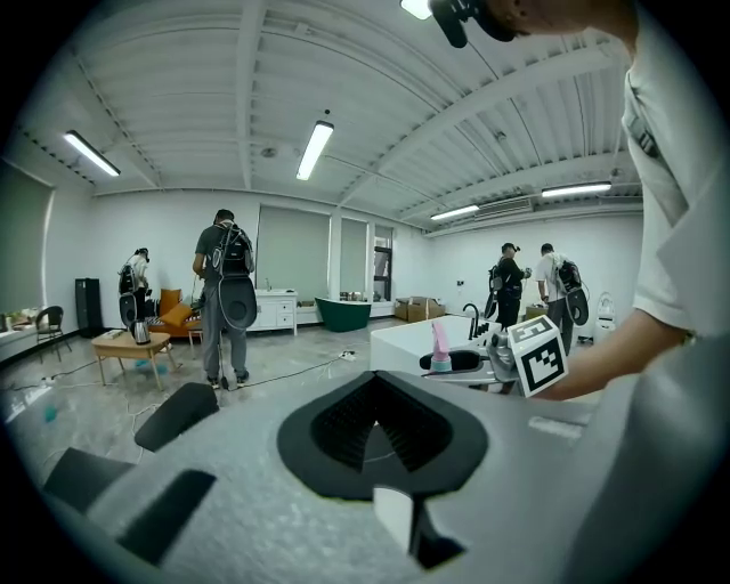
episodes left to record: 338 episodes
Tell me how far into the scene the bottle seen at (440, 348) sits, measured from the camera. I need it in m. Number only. 0.23
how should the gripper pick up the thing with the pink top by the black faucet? Grip it gently around the body below the pink top and keep it upright.
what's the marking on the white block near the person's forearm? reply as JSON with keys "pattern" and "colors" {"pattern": "square fiducial marker", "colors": ["black", "white"]}
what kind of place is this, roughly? large white-walled indoor room
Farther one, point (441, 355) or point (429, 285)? point (429, 285)
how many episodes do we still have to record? There are 338 episodes left to record.
